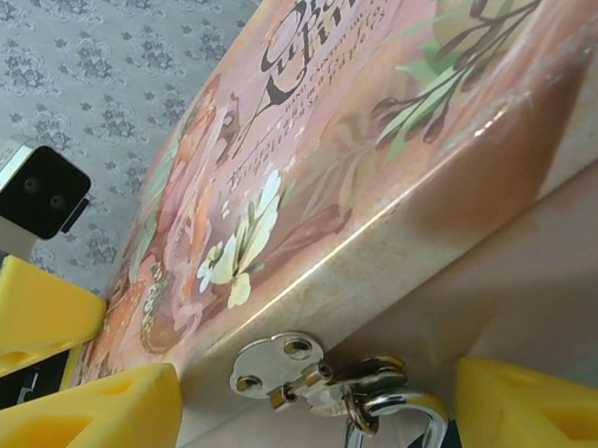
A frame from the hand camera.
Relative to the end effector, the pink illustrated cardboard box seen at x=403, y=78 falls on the right.
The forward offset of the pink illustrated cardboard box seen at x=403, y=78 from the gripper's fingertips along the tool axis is 1 centimetre.
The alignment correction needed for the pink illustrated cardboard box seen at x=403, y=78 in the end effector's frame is 0.015 m right and 0.059 m up.
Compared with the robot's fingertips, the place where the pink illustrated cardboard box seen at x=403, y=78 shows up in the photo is higher.
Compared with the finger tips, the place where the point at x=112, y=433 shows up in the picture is lower.
